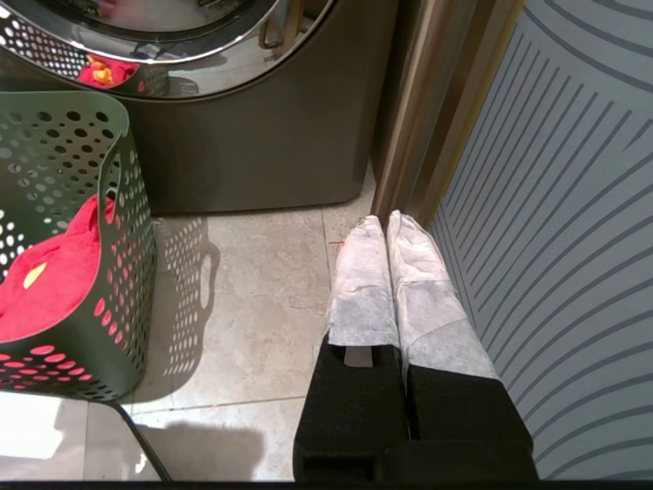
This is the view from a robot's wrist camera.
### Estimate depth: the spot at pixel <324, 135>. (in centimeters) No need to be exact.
The camera is 76cm from the spot at pixel <324, 135>.

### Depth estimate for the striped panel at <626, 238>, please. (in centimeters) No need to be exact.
That's 21cm.

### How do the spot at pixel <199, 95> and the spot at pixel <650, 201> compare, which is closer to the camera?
The spot at pixel <650, 201> is closer to the camera.

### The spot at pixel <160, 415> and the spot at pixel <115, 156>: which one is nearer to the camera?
The spot at pixel <115, 156> is nearer.

